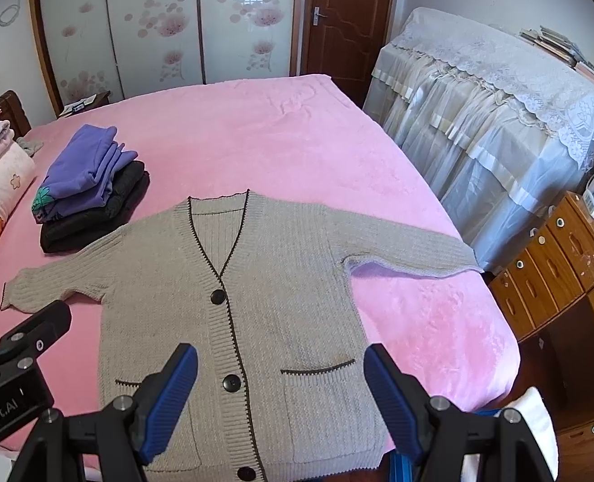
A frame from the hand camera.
In the real scene, the spot at pixel <131, 191> and the spot at pixel <374, 141> are separated by 747mm, point to point.
Along the camera's viewing axis, the spot at pixel <374, 141> is 858mm out.
Checking the spot at pixel <384, 168> against the spot at pixel <258, 400>, the one with less depth is the spot at pixel <258, 400>.
Looking through the camera, the spot at pixel <131, 191> is about 592mm away.
